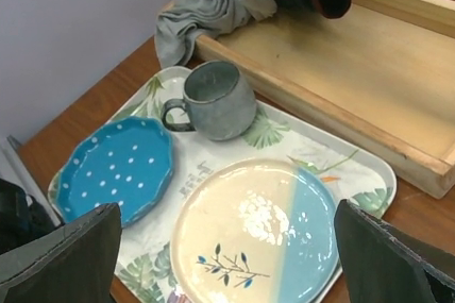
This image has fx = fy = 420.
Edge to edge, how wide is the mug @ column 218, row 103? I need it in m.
I'd say 0.102 m.
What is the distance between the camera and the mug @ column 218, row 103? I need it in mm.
531 mm from the camera.
